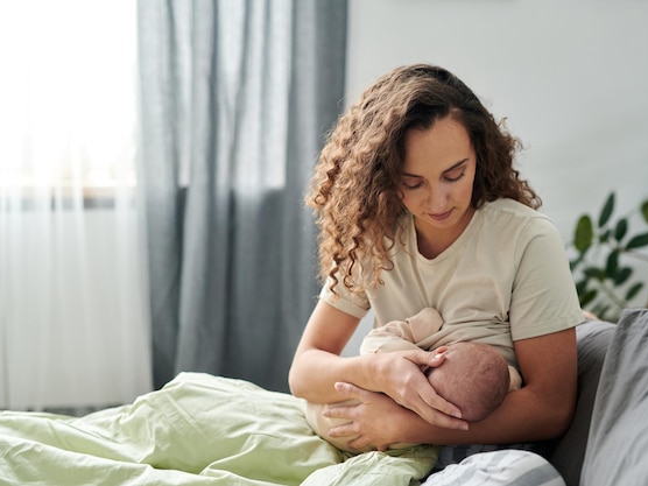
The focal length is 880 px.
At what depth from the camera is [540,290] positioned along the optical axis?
1562 millimetres

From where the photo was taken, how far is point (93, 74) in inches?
115

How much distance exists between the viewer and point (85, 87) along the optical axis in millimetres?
2921

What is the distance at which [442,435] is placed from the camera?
5.07 ft

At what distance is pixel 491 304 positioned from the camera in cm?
162

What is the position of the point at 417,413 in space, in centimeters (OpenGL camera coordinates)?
(16, -30, -154)

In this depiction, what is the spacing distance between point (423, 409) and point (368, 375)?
14 cm

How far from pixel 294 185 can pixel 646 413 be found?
6.30 ft

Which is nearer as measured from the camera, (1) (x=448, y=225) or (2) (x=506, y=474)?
(2) (x=506, y=474)

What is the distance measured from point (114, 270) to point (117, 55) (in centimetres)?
73

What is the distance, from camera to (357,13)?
10.1ft

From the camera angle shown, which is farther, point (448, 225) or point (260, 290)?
point (260, 290)

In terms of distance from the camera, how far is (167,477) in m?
1.47

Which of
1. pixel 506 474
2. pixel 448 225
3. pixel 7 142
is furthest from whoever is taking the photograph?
pixel 7 142

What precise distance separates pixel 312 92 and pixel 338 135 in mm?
1297

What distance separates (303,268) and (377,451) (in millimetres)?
1576

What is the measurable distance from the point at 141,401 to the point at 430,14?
193cm

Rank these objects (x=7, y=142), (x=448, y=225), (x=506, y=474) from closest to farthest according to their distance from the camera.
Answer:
(x=506, y=474) < (x=448, y=225) < (x=7, y=142)

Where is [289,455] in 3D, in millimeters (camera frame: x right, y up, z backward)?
(-62, -385, -1599)

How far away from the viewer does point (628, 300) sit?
131 inches

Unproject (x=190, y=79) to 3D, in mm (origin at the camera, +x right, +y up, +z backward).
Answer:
(-447, 547, -2950)

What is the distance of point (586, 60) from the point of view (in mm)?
3241

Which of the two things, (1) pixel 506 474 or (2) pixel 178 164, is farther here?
(2) pixel 178 164
